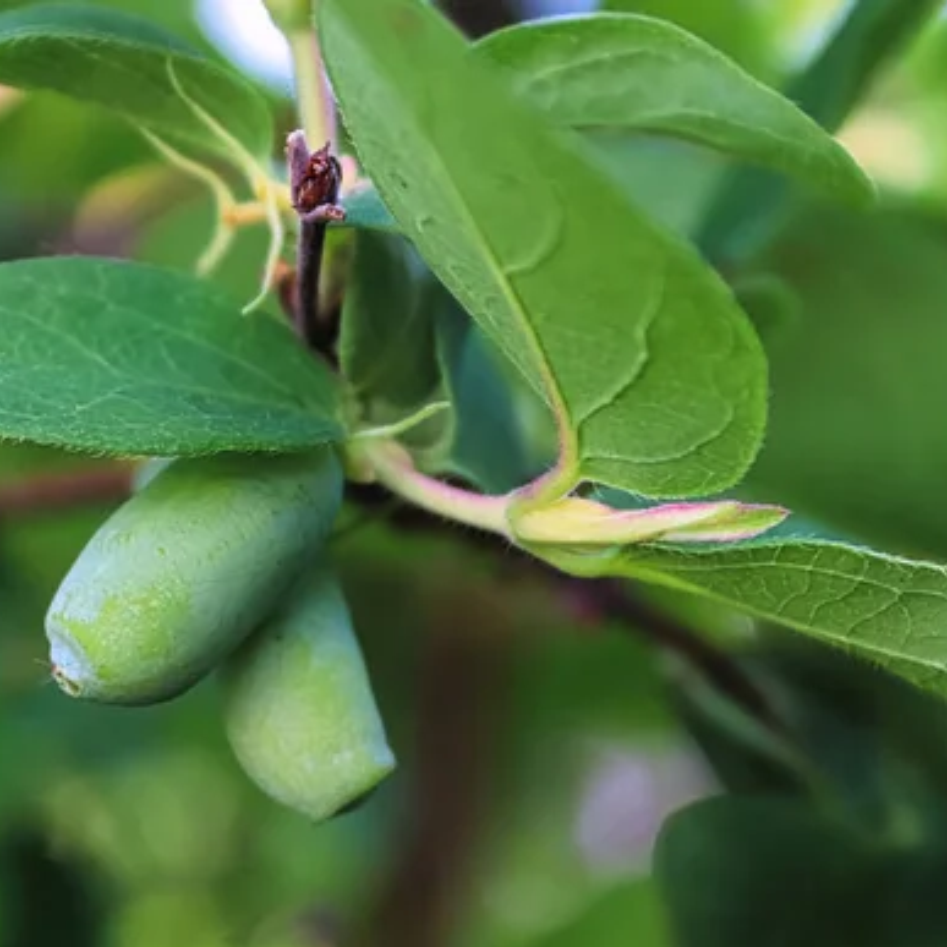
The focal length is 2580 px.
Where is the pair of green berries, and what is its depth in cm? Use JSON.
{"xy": [233, 622], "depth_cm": 14.0}
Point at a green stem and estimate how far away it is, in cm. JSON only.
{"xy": [431, 490], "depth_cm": 14.9}
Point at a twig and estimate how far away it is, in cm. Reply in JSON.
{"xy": [311, 231], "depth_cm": 14.2}
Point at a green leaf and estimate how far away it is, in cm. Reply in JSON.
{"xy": [67, 365], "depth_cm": 14.2}
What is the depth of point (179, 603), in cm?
13.6
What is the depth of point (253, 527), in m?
0.139
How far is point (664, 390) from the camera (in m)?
0.134
